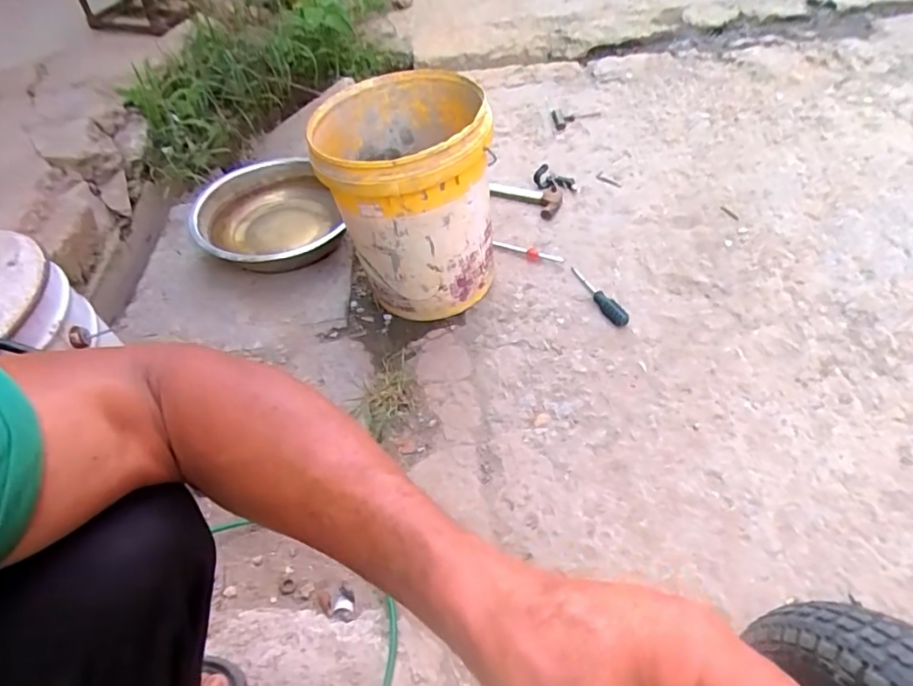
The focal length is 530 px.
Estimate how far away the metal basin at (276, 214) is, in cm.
123.9
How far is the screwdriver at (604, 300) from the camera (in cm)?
106.8
